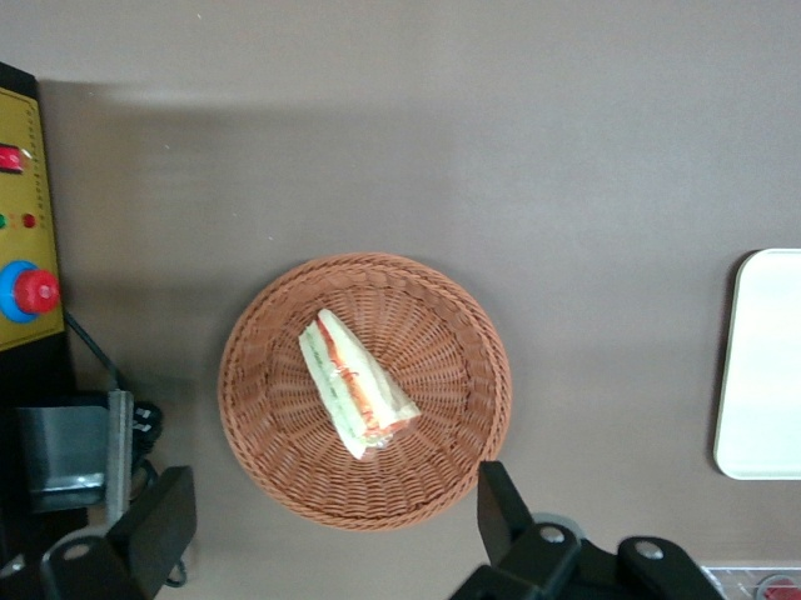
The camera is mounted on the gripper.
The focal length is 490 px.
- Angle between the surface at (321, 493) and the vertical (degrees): 34
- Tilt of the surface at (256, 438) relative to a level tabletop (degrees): 62
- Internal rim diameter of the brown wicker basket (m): 0.273
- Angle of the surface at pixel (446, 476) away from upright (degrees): 36
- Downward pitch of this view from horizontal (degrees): 82
